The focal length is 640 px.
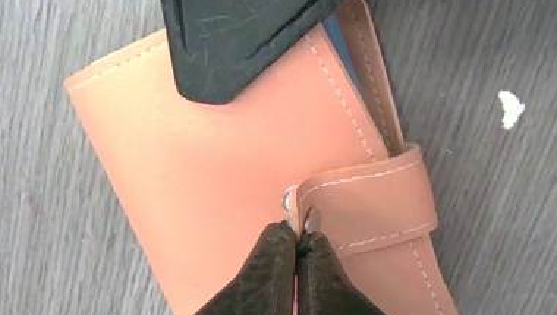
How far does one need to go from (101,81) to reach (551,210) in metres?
0.12

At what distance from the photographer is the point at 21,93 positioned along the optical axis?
0.18 m

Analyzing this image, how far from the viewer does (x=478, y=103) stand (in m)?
0.17

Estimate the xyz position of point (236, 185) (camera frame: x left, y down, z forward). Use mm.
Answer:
(10, 7, 153)

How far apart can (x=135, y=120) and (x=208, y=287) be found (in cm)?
4.7

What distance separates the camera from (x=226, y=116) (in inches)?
5.90

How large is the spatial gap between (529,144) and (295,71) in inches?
2.75

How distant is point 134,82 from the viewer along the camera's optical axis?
153mm

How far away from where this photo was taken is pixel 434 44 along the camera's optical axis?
0.537ft

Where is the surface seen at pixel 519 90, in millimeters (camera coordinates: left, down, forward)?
(-64, -18, 164)

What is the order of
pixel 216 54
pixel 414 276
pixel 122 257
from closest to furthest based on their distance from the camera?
pixel 216 54 < pixel 414 276 < pixel 122 257

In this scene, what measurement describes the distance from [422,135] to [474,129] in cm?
1.4

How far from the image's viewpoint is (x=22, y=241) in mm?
196

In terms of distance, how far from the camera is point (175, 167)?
0.16 meters

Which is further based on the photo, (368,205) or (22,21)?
(22,21)

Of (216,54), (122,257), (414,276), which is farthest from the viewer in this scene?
(122,257)

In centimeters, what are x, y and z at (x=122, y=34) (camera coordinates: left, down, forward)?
(4.2, -3.3, 17.5)

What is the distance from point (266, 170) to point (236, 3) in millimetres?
41

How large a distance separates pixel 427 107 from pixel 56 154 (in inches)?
4.19

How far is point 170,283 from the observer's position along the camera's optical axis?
0.562 ft

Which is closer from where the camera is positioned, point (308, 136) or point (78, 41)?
point (308, 136)

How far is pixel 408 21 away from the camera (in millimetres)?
163

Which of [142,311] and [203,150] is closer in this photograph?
[203,150]
